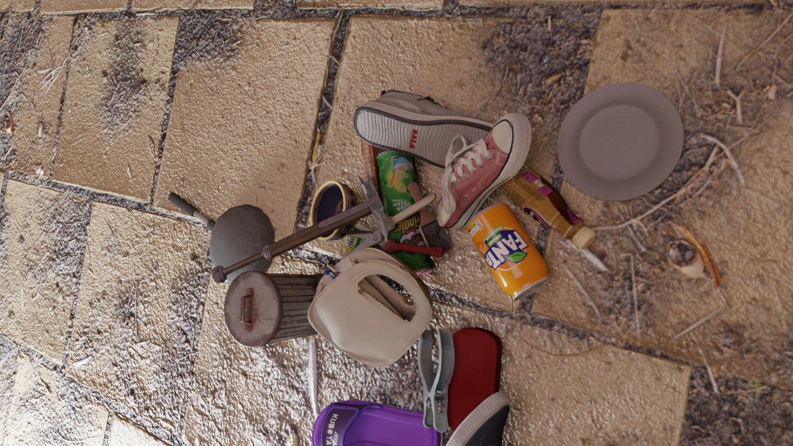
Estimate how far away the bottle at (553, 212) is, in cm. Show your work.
Edges: (513, 177), (592, 242)
True size parallel to the image plane ≈ 15.8 cm
Size in the image = √((592 - 513)² + (242 - 177)²) = 102 px
Focal length ≈ 570 px
Distance = focal length · true size / size in the image = 570 · 15.8 / 102 = 88.3 cm
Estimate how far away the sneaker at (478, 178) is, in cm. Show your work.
Edges: (528, 119), (436, 211)
True size parallel to the image plane ≈ 20.5 cm
Size in the image = √((528 - 436)² + (211 - 119)²) = 130 px
Distance = focal length · true size / size in the image = 570 · 20.5 / 130 = 89.9 cm
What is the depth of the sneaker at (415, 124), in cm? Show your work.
Edges: (359, 106), (473, 142)
True size parallel to the image plane ≈ 20.7 cm
Size in the image = √((473 - 359)² + (142 - 106)²) = 120 px
Distance = focal length · true size / size in the image = 570 · 20.7 / 120 = 98.3 cm
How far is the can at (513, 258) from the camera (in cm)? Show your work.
Edges: (482, 209), (533, 292)
True size parallel to the image plane ≈ 15.3 cm
Size in the image = √((533 - 482)² + (292 - 209)²) = 97 px
Distance = focal length · true size / size in the image = 570 · 15.3 / 97 = 89.9 cm
